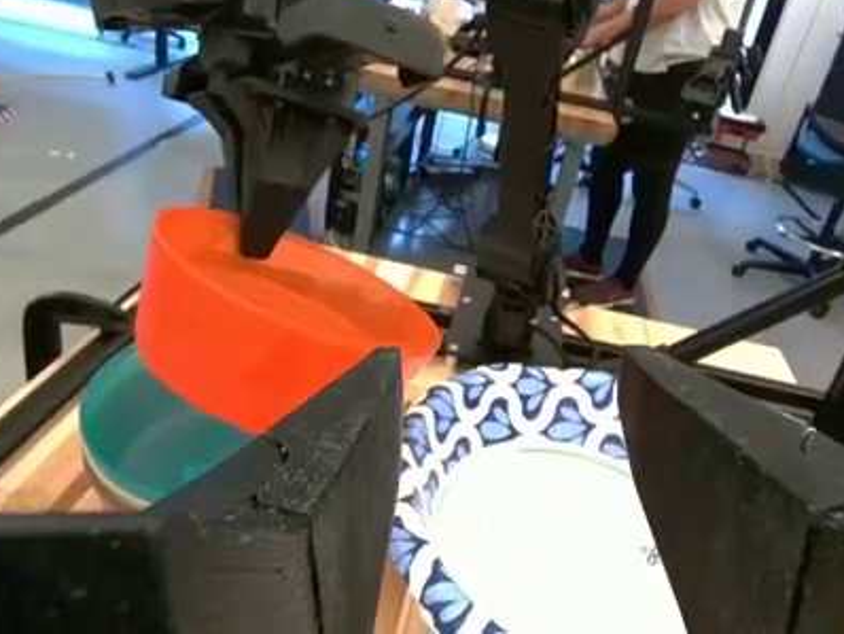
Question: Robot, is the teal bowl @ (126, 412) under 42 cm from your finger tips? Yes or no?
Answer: yes

